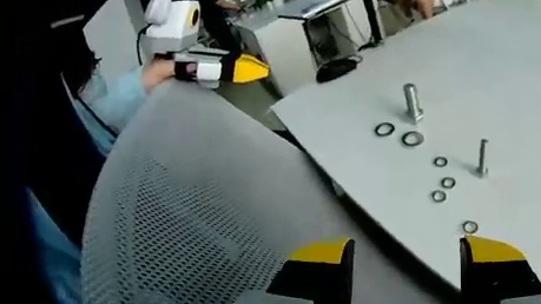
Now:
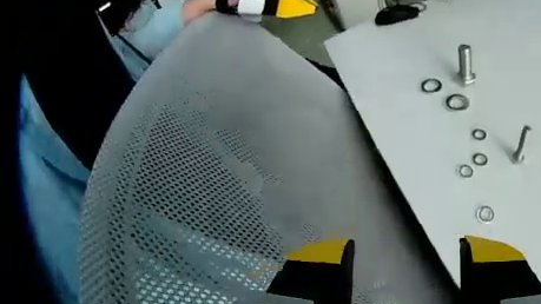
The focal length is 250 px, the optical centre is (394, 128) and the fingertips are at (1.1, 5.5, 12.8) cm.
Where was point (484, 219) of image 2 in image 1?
[470, 232]
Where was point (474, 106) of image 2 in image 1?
[428, 139]
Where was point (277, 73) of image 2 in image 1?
[238, 139]
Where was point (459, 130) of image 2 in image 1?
[420, 162]
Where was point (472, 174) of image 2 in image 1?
[445, 198]
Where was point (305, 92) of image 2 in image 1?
[267, 155]
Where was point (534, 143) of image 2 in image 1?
[493, 156]
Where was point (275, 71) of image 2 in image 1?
[236, 136]
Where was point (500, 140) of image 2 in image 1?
[461, 162]
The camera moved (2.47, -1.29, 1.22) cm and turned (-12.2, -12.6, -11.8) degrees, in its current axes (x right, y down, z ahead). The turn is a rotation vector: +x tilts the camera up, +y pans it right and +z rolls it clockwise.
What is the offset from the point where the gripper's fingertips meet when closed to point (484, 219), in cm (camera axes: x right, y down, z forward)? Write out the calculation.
In image 1: (470, 232)
Lens distortion: too large to triangulate
Depth by eye ≈ 24.3 cm
Right of the camera ≈ 9.6 cm
Down from the camera ≈ 9.7 cm
Offset = (right, down, depth) − fingertips = (9.6, 9.7, 24.3) − (1.1, 5.5, 12.8) = (8.5, 4.2, 11.5) cm
Between the fingers? no
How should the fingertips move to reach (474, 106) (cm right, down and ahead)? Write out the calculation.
In image 1: (428, 139)
Lens distortion: too large to triangulate
Depth by eye ≈ 34.6 cm
Right of the camera ≈ 11.4 cm
Down from the camera ≈ -3.2 cm
Offset = (right, down, depth) − fingertips = (11.4, -3.2, 34.6) − (1.1, 5.5, 12.8) = (10.3, -8.7, 21.8) cm
Between the fingers? no
